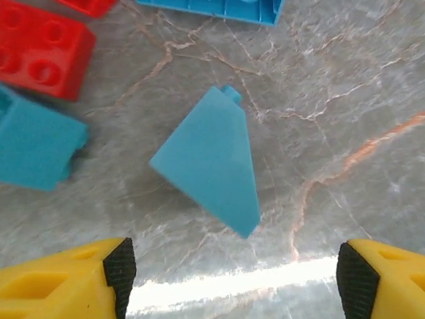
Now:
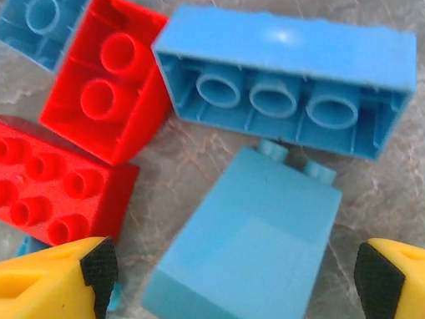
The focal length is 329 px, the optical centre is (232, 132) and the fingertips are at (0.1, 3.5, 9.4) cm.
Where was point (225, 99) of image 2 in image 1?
out of view
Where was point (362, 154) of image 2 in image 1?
[266, 21]
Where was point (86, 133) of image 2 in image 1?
out of view
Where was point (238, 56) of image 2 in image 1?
out of view
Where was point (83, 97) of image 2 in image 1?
out of view
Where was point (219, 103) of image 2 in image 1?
out of view
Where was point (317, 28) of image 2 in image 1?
out of view
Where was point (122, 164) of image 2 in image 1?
[84, 29]
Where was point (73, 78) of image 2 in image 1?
out of view
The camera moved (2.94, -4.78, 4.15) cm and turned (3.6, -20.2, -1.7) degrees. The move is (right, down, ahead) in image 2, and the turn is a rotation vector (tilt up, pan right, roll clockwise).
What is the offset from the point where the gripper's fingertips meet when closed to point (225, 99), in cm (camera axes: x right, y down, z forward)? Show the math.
In image 1: out of view, so can't triangulate
Estimated depth ≈ 9.8 cm
Right of the camera = (x - centre x) * depth / focal length = (225 - 232) * 9.8 / 329 = -0.2 cm
Down from the camera = (y - centre y) * depth / focal length = (99 - 132) * 9.8 / 329 = -1.0 cm
Offset = (right, down, depth) - fingertips = (-0.2, -1.0, 9.8) - (0.1, 3.5, 9.4) = (-0.3, -4.5, 0.4) cm
Is that point where the fingertips would close? no
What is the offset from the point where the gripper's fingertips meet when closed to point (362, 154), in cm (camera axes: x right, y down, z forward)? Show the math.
In image 1: (266, 21)
Lens distortion: small
Corrected for the turn = (266, 21) rotated by (-3.6, 20.2, 1.7) degrees = (395, 36)
Shift in y = 36 - 154 = -118 px
Pixels from centre = 36 - 132 = -96 px
Depth = (focal length * move down - pixels from centre * move ahead) / shift = (329 * (-4.78) - (-96) * 4.15) / (-118) = (-1572.62 - (-398.4)) / (-118) = -1174.22 / (-118) = 10.0 cm
Right of the camera = (x - centre x) * depth / focal length = (362 - 232) * 10.0 / 329 = 4.0 cm
Down from the camera = (y - centre y) * depth / focal length = (154 - 132) * 10.0 / 329 = 0.7 cm
Offset = (right, down, depth) - fingertips = (4.0, 0.7, 10.0) - (0.1, 3.5, 9.4) = (3.9, -2.8, 0.6) cm
Is that point where the fingertips would close? no
